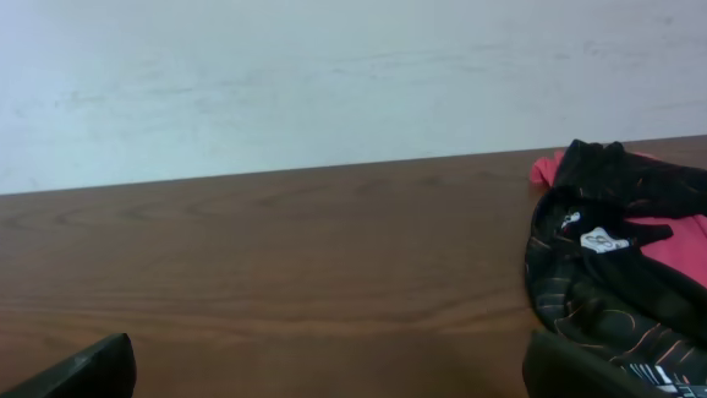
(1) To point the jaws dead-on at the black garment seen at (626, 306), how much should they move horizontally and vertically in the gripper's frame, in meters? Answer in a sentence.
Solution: To center the black garment seen at (626, 306) on the tool axis, the gripper moves 0.213 meters right and 0.102 meters down.
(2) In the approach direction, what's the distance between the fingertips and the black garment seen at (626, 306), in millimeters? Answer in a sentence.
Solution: The remaining forward travel before the fingers are even with the black garment seen at (626, 306) is 158 millimeters.
